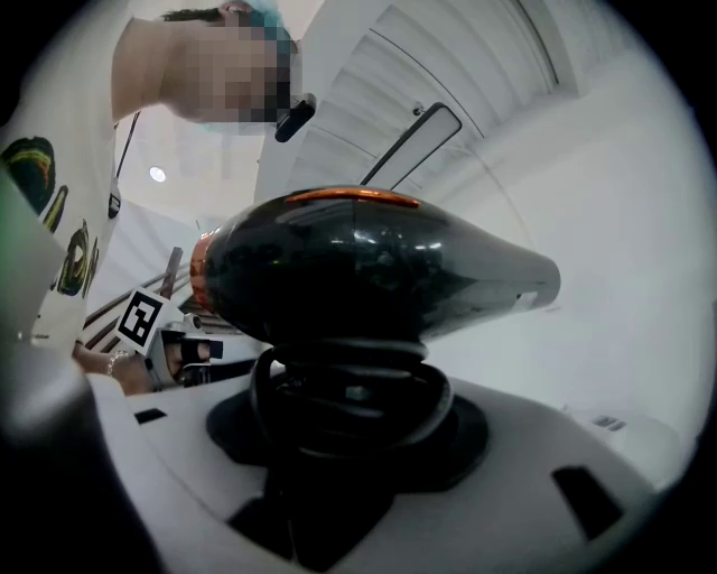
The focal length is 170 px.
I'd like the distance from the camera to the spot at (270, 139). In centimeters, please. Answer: 73.8
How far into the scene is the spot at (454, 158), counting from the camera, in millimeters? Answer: 1114
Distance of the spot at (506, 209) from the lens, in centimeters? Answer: 80.8
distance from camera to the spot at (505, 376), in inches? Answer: 27.8
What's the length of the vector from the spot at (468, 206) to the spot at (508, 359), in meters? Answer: 1.038
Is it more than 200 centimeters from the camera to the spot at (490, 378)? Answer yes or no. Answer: No.
